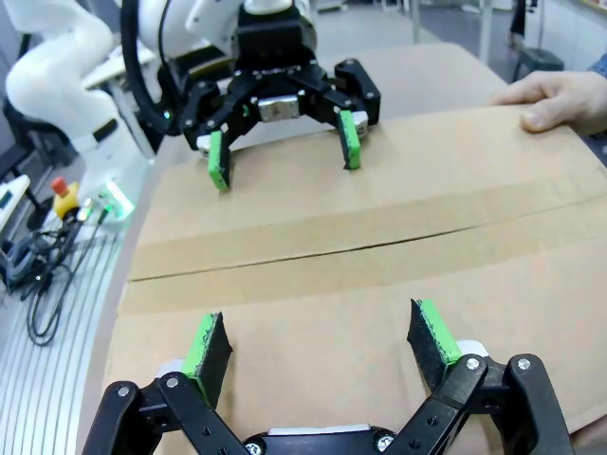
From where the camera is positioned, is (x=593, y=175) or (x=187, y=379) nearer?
(x=187, y=379)

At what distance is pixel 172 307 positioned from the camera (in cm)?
17.6

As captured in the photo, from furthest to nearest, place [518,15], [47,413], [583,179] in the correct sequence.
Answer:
[518,15] → [47,413] → [583,179]

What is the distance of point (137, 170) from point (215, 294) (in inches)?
17.23

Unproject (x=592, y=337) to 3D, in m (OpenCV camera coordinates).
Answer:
(0.130, 0.048, 0.113)

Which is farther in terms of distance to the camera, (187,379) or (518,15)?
(518,15)

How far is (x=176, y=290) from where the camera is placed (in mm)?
184

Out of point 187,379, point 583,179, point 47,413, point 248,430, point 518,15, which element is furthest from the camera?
point 518,15

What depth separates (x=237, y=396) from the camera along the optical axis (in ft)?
0.444

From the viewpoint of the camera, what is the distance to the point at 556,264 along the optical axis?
0.144m

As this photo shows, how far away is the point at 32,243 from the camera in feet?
1.676

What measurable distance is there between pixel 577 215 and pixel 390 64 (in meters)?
0.513

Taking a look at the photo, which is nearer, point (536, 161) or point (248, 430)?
point (248, 430)

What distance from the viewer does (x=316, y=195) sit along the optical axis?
21.5 centimetres

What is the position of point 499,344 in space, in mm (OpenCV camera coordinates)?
(82, 48, 126)

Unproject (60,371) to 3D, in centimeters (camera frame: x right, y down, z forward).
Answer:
(-36.7, 20.4, 38.4)

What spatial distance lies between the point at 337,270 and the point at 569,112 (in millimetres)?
244

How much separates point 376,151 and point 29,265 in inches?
25.58

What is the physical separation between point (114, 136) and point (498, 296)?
1.803 ft

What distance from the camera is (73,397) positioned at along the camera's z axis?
355mm

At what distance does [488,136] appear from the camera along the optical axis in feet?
0.725

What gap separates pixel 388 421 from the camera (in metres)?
0.118

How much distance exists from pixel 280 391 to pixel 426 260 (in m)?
0.094
